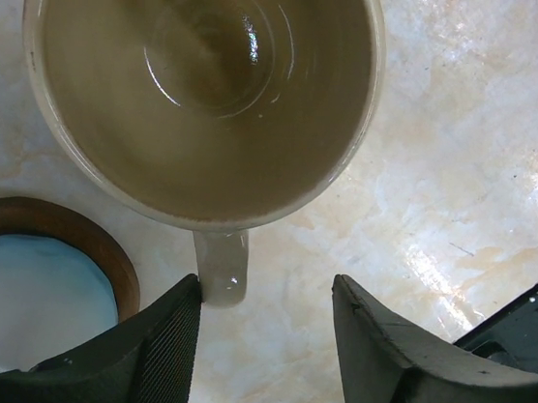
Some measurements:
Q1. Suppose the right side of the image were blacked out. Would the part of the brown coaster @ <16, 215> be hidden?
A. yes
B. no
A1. B

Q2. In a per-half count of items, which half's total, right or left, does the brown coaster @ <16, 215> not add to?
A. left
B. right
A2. B

